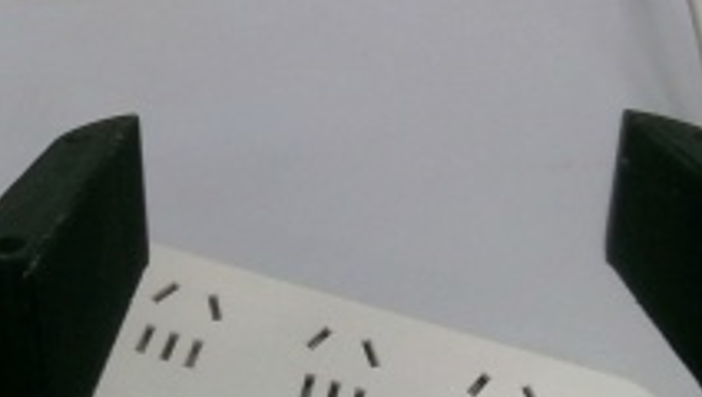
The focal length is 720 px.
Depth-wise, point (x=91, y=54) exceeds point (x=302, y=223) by 39 millimeters.
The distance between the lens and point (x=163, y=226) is 243 millimeters.
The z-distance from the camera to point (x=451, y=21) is 357 millimeters.
